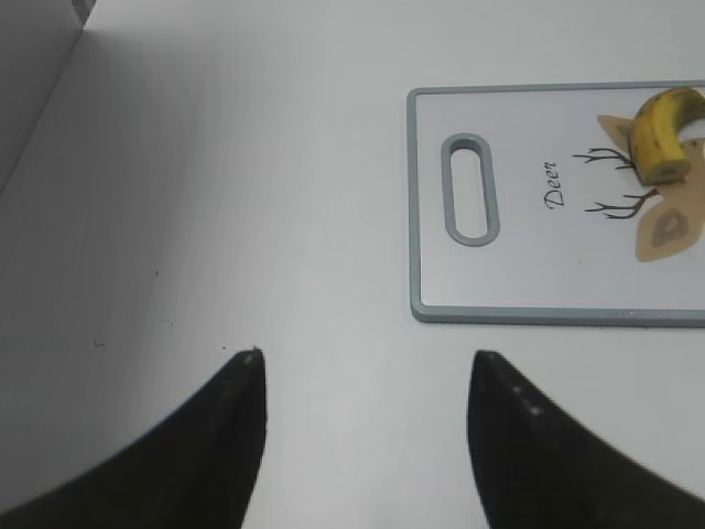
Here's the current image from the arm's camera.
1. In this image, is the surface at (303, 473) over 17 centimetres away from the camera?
Yes
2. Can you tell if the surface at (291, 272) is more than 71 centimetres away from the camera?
No
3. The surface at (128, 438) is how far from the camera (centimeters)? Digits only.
35.3
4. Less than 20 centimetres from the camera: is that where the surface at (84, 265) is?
No
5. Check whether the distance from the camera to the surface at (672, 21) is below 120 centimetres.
Yes
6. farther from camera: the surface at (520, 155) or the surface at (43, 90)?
surface at (43, 90)
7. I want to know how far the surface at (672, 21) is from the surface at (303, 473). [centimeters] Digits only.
51.5
